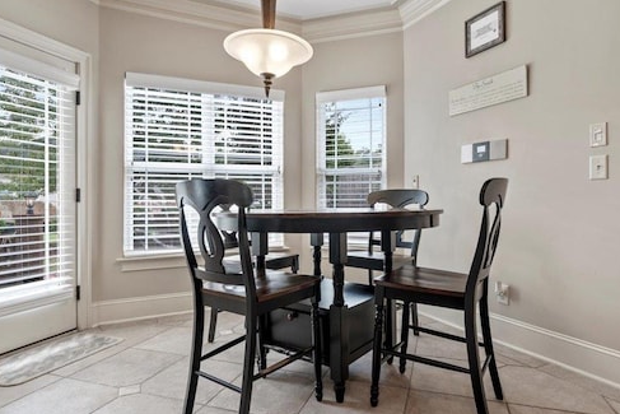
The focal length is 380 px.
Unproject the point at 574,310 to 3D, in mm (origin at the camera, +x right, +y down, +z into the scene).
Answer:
(1517, 592, 2132)

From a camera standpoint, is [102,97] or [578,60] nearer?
[578,60]

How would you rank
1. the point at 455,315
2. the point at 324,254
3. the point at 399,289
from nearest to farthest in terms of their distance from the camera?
1. the point at 399,289
2. the point at 455,315
3. the point at 324,254

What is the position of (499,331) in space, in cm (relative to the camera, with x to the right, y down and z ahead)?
(131, 86, 257)

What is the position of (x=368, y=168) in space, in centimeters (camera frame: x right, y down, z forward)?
(55, -35, 360)

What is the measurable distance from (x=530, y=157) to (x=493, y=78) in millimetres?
627

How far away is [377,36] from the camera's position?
140 inches

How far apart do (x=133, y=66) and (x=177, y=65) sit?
0.35 metres

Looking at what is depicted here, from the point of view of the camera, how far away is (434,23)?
3.16 metres

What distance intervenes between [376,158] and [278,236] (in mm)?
1195

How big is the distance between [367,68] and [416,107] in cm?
64

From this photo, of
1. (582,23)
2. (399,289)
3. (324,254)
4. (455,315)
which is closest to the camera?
(399,289)

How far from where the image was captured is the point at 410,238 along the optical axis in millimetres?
3395

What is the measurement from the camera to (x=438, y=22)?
3.12 meters

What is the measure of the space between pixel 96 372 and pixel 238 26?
297 cm

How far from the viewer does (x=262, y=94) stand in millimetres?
3597

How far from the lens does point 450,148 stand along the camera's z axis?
118 inches

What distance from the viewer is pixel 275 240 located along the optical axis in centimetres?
370

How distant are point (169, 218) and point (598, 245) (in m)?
3.07

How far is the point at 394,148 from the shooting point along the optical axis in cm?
352

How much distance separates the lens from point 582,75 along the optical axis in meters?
2.11

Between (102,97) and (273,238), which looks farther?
(273,238)
